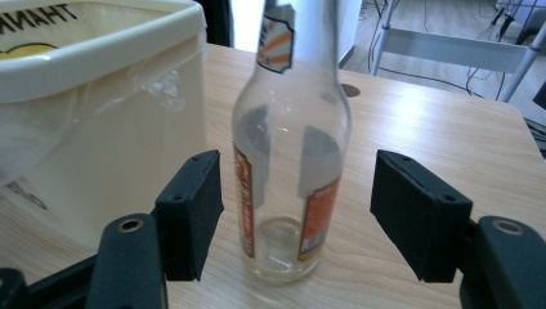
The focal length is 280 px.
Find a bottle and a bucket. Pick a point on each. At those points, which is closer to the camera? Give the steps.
Bottle: at (290, 148), depth ≈ 12.6 cm
Bucket: at (97, 140), depth ≈ 16.6 cm
Depths: 12.6 < 16.6
Closer to the camera: bottle
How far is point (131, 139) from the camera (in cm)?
18.8
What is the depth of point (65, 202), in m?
0.176
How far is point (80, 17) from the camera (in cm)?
26.4
